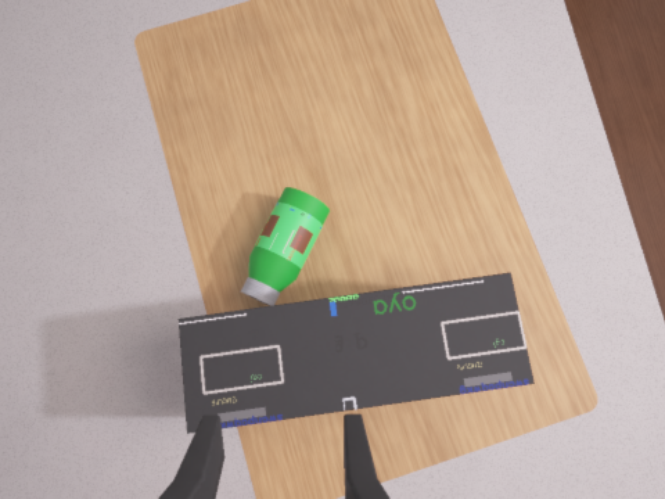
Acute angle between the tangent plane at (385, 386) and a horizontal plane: 0 degrees
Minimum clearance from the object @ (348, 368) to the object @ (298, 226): 1.0 centimeters
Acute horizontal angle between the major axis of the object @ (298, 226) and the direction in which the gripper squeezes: 64 degrees
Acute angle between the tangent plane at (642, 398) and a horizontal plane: 0 degrees
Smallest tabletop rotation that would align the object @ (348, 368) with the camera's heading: 87 degrees
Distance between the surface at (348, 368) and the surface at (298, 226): 13.7 centimeters
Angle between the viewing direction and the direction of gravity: 12 degrees
